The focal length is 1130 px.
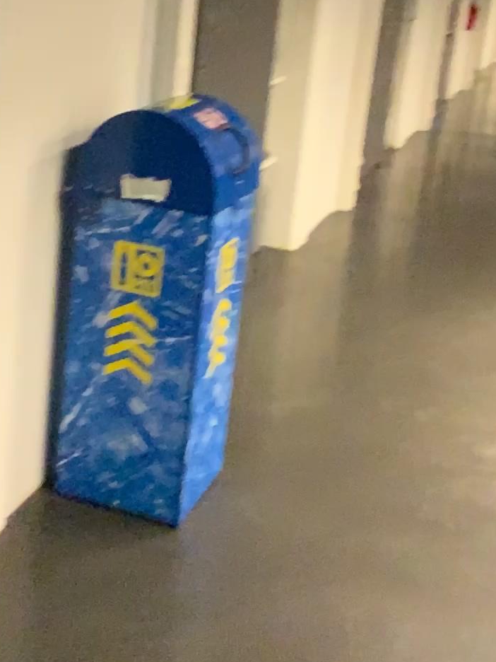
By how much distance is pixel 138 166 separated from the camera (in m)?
2.73

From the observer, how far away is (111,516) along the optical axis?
304 cm

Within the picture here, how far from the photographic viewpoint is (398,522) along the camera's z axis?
10.6 ft

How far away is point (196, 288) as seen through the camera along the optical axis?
285 cm

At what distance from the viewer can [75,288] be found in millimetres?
2871

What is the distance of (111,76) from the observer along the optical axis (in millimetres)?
3094

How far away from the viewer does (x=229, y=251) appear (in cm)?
305

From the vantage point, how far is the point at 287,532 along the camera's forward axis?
10.2 feet
